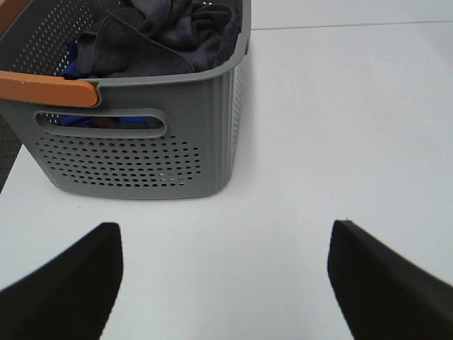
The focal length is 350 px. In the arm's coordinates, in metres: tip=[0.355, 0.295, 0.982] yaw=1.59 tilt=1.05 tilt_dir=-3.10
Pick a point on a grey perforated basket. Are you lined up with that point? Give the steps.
Grey perforated basket: pixel (141, 156)
Going straight down, the gripper lands: below the image
Offset right in the image ≈ -0.086 m
Offset up in the image ≈ 0.176 m
Image right, in the arm's axes = (cos(yaw), sin(yaw)) = (cos(1.59), sin(1.59)) = (-0.019, 1.000)
Image up, in the arm's axes = (-sin(yaw), cos(yaw)) = (-1.000, -0.019)
Move = offset right · image right + offset up · image up = -0.086 · (-0.019, 1.000) + 0.176 · (-1.000, -0.019) = (-0.174, -0.089) m
Goal = tip + move = (0.355, 0.295) + (-0.174, -0.089) = (0.181, 0.206) m
Distance to move = √((-0.174)² + (-0.089)²) = 0.195 m
Lined up (within 0.02 m)? 0.195 ≥ 0.02, so no
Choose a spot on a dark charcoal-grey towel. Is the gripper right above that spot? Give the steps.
Dark charcoal-grey towel: pixel (166, 36)
Going straight down, the gripper lands: below the image
Offset right in the image ≈ -0.083 m
Offset up in the image ≈ 0.400 m
Image right, in the arm's axes = (cos(yaw), sin(yaw)) = (cos(1.59), sin(1.59)) = (-0.019, 1.000)
Image up, in the arm's axes = (-sin(yaw), cos(yaw)) = (-1.000, -0.019)
Move = offset right · image right + offset up · image up = -0.083 · (-0.019, 1.000) + 0.400 · (-1.000, -0.019) = (-0.398, -0.091) m
Goal = tip + move = (0.355, 0.295) + (-0.398, -0.091) = (-0.043, 0.204) m
Distance to move = √((-0.398)² + (-0.091)²) = 0.408 m
Lined up (within 0.02 m)? 0.408 ≥ 0.02, so no
